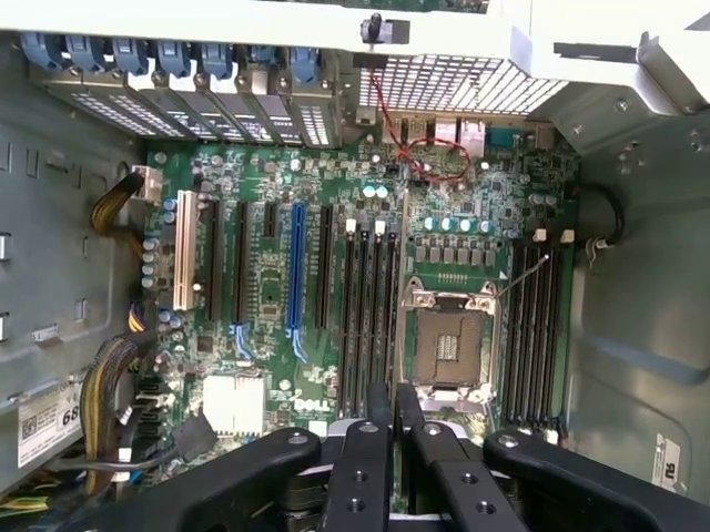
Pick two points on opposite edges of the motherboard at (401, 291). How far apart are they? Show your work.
Real size: about 31.2 cm
Edges: (143, 305), (570, 282)
Apparent size = sqrt((570 - 143)^2 + (305 - 282)^2) = 428 px
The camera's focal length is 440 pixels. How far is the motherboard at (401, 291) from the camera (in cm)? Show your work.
Depth = focal length * real size / apparent size = 440 * 31.2 / 428 = 32.1 cm
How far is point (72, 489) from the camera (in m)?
0.268
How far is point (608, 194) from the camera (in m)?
0.282
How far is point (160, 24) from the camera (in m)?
0.168
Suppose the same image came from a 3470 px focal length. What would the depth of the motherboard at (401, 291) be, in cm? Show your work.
Depth = focal length * real size / apparent size = 3470 * 31.2 / 428 = 253.0 cm
